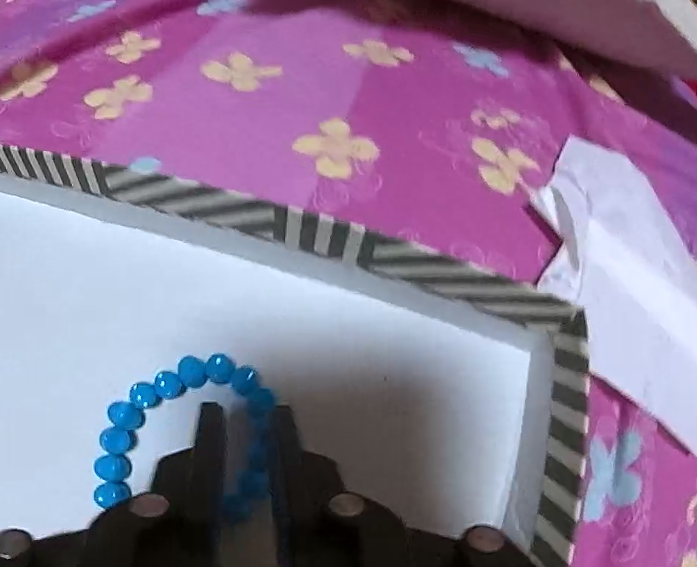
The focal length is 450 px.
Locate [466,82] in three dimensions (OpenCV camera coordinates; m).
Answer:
(0.083, -0.129, 0.270)

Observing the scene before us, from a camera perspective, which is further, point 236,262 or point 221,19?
point 221,19

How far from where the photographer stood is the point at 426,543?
74mm

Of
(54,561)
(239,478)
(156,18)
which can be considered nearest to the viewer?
(54,561)

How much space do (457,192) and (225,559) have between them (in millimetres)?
185

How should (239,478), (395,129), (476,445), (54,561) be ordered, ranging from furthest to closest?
(395,129) → (476,445) → (239,478) → (54,561)

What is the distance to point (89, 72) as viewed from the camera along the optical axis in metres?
0.23

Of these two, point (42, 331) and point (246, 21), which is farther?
point (246, 21)

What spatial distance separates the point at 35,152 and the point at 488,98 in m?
0.26

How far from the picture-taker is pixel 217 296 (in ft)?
0.53

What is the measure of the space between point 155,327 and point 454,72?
0.806ft

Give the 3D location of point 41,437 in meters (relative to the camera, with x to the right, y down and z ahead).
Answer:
(-0.104, 0.055, 0.123)

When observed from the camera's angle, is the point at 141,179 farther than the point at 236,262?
No

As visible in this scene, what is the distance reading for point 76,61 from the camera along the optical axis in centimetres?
24.0

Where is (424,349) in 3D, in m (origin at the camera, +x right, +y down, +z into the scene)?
(0.028, 0.024, 0.164)

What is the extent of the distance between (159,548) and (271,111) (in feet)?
0.70

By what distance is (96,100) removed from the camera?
0.708 feet

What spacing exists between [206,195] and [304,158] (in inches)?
3.01

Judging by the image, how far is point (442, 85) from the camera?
0.26 meters

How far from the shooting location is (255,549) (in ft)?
0.40

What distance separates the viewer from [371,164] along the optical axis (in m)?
0.21

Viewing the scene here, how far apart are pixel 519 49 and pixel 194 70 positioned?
24.9 centimetres

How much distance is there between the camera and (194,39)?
0.26 m
